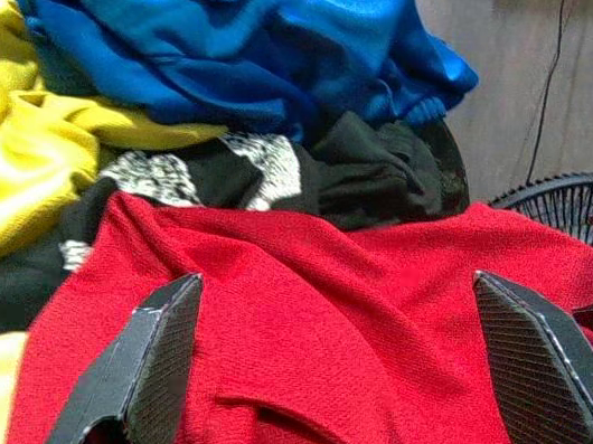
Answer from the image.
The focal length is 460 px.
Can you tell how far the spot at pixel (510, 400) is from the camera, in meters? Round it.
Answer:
It's roughly 0.09 meters from the lens.
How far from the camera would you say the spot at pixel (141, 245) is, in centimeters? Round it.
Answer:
19 centimeters or so.
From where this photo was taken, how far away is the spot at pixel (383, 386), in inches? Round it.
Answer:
6 inches, roughly.
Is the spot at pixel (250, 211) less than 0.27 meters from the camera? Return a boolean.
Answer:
true
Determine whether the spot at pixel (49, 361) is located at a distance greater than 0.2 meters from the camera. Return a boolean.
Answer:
false
